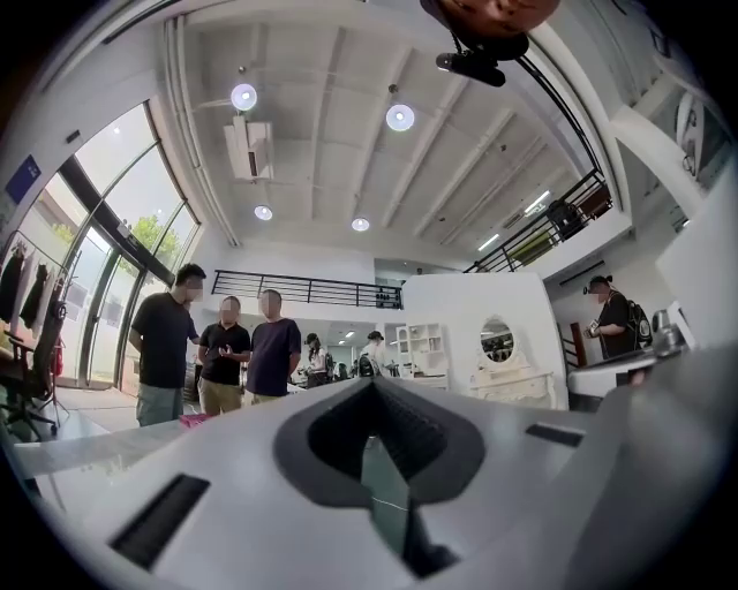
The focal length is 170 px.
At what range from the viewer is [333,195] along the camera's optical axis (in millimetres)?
5154

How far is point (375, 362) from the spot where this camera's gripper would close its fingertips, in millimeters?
2471

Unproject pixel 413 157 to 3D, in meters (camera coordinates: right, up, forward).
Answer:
(1.233, 3.962, 4.179)

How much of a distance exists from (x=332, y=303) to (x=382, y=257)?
2.59m

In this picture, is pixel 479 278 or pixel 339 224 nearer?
pixel 479 278

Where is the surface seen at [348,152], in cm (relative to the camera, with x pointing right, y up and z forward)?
(-59.2, 387.1, 395.3)

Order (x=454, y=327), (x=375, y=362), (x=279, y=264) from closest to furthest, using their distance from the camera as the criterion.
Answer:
1. (x=375, y=362)
2. (x=454, y=327)
3. (x=279, y=264)

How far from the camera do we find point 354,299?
5450 mm

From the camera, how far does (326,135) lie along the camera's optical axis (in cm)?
345.3

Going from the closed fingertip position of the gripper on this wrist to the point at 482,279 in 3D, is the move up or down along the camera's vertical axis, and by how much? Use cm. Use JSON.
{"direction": "up", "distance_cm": 32.7}

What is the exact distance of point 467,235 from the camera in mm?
6812

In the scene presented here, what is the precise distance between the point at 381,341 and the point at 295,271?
151.79 inches

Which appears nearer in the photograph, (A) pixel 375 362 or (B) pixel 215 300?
(A) pixel 375 362

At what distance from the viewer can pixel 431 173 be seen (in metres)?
4.61

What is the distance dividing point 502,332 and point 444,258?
18.730ft

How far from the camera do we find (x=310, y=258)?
5506 mm

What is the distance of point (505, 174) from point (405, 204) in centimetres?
359.6

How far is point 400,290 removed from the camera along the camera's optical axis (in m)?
6.37

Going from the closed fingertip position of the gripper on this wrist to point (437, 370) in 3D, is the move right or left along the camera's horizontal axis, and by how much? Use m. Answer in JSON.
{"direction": "right", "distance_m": 1.499}

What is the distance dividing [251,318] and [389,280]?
5.21m

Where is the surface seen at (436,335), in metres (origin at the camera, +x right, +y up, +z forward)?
(1.449, -0.916, 3.638)

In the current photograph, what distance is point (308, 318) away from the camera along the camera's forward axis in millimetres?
4650

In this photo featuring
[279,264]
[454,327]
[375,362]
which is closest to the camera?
[375,362]

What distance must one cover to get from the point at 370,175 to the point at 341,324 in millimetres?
4641

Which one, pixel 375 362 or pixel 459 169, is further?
pixel 459 169

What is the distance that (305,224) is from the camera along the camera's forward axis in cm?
593.2

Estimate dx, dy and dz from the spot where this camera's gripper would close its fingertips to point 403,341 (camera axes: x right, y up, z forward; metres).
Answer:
(0.728, -1.023, 3.725)
